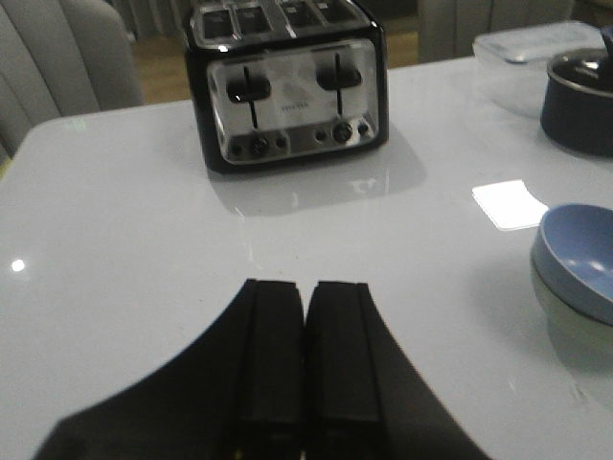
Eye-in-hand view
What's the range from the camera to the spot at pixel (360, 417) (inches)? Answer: 2.8 in
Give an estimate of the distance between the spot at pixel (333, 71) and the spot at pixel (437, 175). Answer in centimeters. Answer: 19.3 cm
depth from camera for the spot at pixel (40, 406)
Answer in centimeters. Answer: 39.1 cm
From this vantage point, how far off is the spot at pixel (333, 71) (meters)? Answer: 0.590 m
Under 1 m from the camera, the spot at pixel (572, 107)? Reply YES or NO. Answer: YES
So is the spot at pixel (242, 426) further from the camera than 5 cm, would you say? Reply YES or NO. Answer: YES
